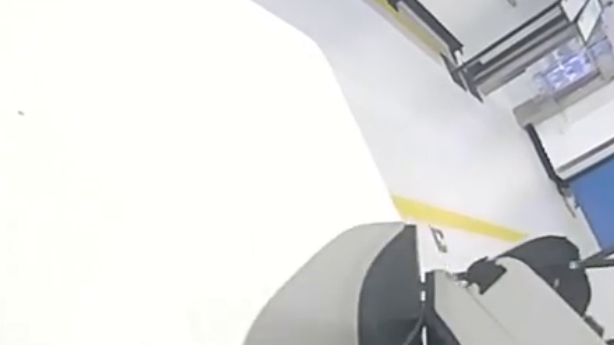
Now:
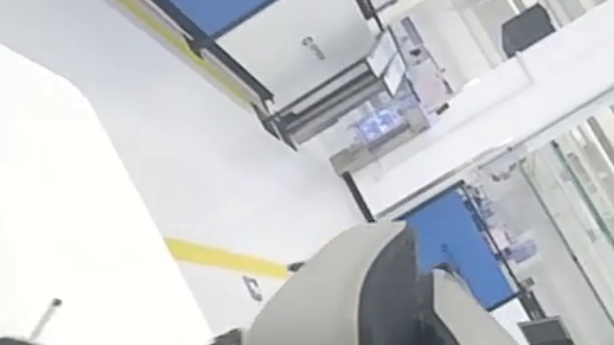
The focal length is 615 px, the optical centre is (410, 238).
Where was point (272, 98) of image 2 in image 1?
[461, 48]
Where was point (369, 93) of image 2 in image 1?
[559, 40]
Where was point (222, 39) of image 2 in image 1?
out of view
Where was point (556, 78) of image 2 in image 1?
out of view
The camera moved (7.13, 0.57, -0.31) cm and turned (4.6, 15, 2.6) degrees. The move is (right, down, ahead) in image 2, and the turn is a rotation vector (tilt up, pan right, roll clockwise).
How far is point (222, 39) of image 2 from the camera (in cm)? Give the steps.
Same point in image 1: out of view, so can't triangulate
Estimated depth ≈ 236.2 cm
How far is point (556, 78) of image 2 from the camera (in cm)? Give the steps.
Same point in image 1: out of view, so can't triangulate
Estimated depth ≈ 302.9 cm
